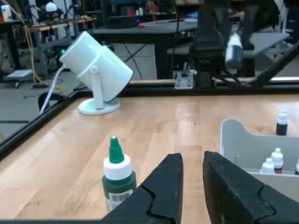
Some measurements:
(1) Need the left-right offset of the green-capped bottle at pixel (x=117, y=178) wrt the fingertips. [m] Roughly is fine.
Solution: 0.06 m to the left to line up with the green-capped bottle at pixel (x=117, y=178).
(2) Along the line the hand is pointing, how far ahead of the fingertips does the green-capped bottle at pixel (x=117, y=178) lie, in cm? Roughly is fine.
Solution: Around 13 cm to go.
